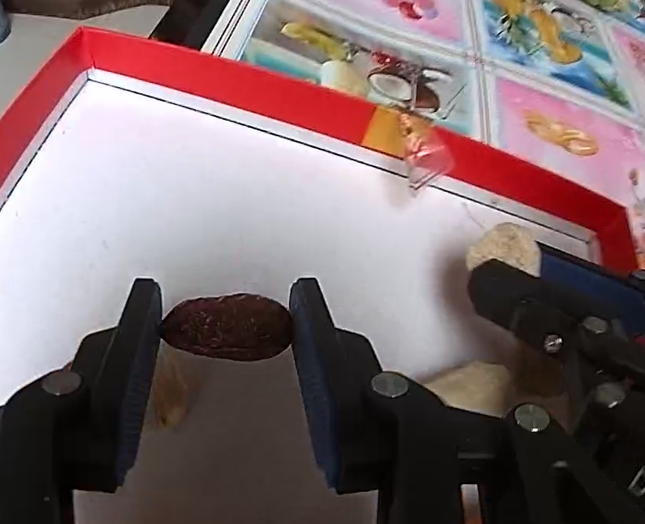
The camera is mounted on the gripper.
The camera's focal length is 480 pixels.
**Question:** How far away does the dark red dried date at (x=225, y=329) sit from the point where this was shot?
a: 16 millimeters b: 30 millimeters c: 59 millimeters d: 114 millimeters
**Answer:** d

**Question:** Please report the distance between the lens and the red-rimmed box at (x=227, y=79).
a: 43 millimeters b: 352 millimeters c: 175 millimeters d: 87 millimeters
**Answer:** c

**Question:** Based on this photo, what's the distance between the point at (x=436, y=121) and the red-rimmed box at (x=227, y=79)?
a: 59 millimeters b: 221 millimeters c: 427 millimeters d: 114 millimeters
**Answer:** d

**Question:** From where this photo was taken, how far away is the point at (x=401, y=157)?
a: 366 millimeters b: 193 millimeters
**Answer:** b

